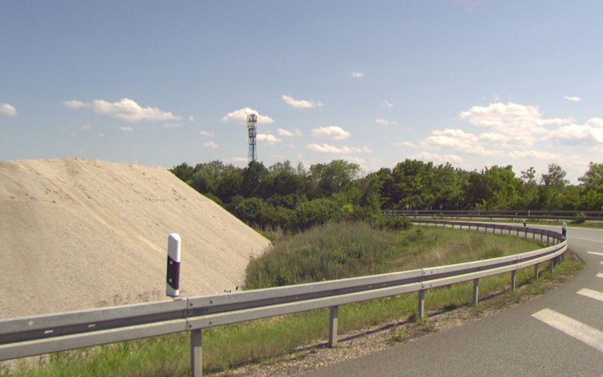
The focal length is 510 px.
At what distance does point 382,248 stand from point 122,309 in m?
21.2

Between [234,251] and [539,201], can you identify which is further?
[539,201]

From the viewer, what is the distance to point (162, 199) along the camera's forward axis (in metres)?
45.2

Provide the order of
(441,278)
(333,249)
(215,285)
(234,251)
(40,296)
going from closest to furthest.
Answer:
(441,278), (40,296), (215,285), (333,249), (234,251)

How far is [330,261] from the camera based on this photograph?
3614 cm

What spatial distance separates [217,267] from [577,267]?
1040 inches

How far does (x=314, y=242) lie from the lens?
40356 mm

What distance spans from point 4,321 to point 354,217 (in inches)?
1588

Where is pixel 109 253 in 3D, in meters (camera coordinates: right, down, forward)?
(-10.84, 3.54, 29.01)

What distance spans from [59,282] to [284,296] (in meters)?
14.5

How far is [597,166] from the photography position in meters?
68.0

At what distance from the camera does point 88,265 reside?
26922mm

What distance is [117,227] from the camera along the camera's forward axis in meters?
32.8

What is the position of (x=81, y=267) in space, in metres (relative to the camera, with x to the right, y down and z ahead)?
(-11.35, 3.94, 26.50)

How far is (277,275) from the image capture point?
36528 mm

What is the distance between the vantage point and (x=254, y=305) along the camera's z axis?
31.8m

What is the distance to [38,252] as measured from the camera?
26.0 m

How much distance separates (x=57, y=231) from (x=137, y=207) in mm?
10157

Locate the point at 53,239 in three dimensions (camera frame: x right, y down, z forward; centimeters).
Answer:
(-1309, 261, 2722)

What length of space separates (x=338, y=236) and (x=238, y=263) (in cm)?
840

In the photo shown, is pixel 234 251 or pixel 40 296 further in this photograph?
pixel 234 251

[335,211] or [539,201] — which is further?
[539,201]

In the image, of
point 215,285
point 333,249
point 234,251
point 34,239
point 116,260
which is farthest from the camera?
point 234,251
